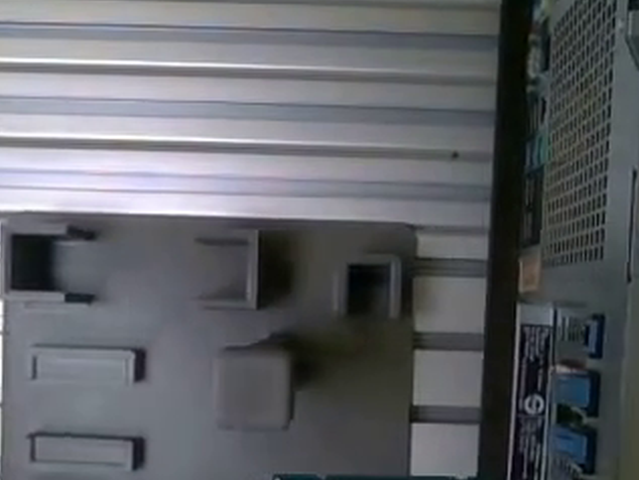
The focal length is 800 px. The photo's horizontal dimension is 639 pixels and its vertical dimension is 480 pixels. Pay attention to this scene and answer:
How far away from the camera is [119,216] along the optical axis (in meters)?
0.43

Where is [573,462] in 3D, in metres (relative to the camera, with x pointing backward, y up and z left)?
(-0.282, -0.081, -0.093)

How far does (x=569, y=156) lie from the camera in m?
0.33

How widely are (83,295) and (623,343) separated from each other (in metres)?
0.27

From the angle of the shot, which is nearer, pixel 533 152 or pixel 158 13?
pixel 533 152

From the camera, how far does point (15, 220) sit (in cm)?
39.1

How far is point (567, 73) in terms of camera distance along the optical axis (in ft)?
1.13

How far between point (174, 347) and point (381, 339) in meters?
0.11

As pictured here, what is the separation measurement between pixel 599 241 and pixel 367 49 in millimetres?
197

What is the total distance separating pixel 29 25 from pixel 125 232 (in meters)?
0.12

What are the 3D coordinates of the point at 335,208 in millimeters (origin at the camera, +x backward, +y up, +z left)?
(-429, 16, -9)

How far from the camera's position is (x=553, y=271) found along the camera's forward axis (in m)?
0.34

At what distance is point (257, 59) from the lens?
0.44 m

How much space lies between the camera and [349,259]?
15.10 inches

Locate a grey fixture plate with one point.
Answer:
(202,410)

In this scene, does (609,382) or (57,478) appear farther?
(57,478)

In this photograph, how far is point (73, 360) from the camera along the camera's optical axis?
0.41m

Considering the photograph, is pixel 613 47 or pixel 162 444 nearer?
pixel 613 47
